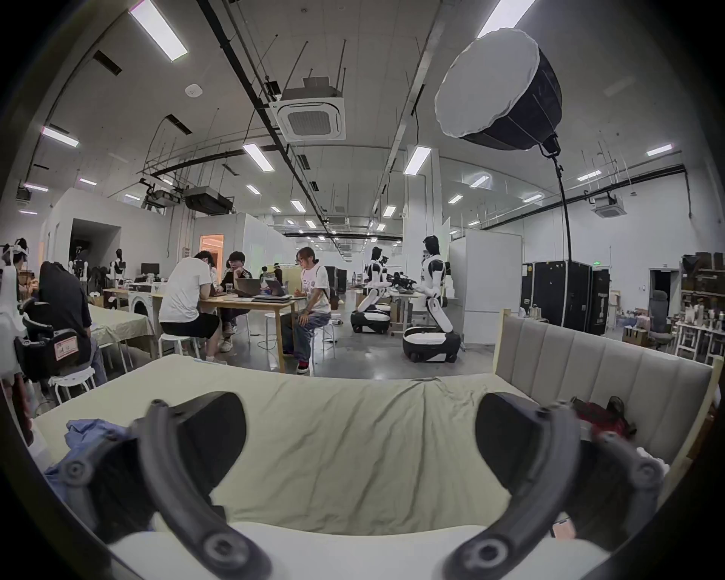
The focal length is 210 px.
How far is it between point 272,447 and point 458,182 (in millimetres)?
7918

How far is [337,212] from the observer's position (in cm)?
868.7

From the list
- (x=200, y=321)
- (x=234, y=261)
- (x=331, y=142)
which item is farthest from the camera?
(x=331, y=142)

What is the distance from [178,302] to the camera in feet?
4.475

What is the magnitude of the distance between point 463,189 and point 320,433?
8.087m

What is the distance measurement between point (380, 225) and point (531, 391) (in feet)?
25.750

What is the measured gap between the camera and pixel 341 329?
4017 mm

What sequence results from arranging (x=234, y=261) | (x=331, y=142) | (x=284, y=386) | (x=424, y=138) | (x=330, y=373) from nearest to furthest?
(x=284, y=386)
(x=330, y=373)
(x=234, y=261)
(x=424, y=138)
(x=331, y=142)

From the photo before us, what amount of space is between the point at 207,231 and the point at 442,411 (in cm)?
829.7

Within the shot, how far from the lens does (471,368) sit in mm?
2186

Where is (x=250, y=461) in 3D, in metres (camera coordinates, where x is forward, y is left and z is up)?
(0.411, 0.308, -0.472)

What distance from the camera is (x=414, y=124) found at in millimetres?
4265

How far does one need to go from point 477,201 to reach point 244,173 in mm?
8755

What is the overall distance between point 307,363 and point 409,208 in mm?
5218

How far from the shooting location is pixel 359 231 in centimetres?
863.0

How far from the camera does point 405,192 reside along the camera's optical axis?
5.921m

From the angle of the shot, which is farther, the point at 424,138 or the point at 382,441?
the point at 424,138

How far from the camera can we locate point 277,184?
6843 mm

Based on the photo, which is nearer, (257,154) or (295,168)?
(257,154)

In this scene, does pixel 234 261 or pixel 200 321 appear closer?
pixel 200 321

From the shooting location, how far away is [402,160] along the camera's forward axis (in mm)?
6001

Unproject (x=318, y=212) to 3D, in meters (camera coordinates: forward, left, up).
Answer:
(7.956, 1.727, 3.047)

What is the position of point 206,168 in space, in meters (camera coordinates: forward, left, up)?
(5.305, 5.335, 4.149)
